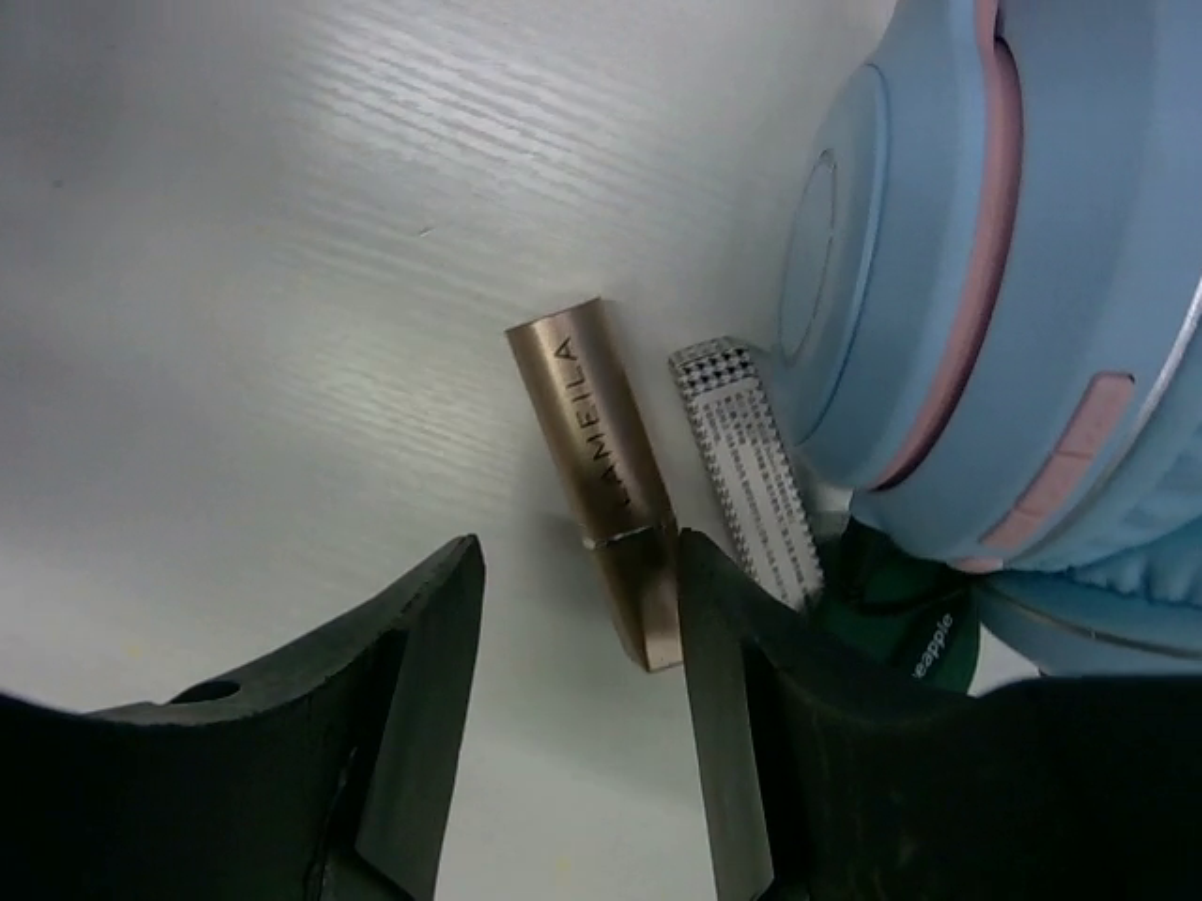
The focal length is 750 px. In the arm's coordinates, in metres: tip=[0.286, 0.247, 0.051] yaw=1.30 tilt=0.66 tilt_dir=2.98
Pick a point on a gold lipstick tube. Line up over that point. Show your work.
Gold lipstick tube: at (594, 449)
Spot straight below the gripper: (584, 535)
Error right in the picture ~ 0.003 m
Error up in the picture ~ 0.019 m
Picture right, in the arm's axes = (cos(yaw), sin(yaw)) = (cos(1.30), sin(1.30)) = (0.267, 0.964)
Picture up, in the arm's axes = (-sin(yaw), cos(yaw)) = (-0.964, 0.267)
Move = error right * picture right + error up * picture up = 0.003 * (0.267, 0.964) + 0.019 * (-0.964, 0.267) = (-0.018, 0.008) m
Goal = tip + move = (0.286, 0.247) + (-0.018, 0.008) = (0.268, 0.255) m
Distance to move = sqrt((-0.018)**2 + 0.008**2) = 0.01970 m
Lined up before moving (within 0.02 m)? 0.01970 < 0.02, so yes
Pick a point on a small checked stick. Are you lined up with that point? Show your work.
Small checked stick: at (748, 470)
Spot straight below the gripper: (584, 535)
Error right in the picture ~ 0.035 m
Error up in the picture ~ 0.013 m
Picture right, in the arm's axes = (cos(yaw), sin(yaw)) = (cos(1.30), sin(1.30)) = (0.267, 0.964)
Picture up, in the arm's axes = (-sin(yaw), cos(yaw)) = (-0.964, 0.267)
Move = error right * picture right + error up * picture up = 0.035 * (0.267, 0.964) + 0.013 * (-0.964, 0.267) = (-0.003, 0.037) m
Goal = tip + move = (0.286, 0.247) + (-0.003, 0.037) = (0.283, 0.284) m
Distance to move = sqrt((-0.003)**2 + 0.037**2) = 0.037 m
Lined up (within 0.02 m)? 0.037 >= 0.02, so no
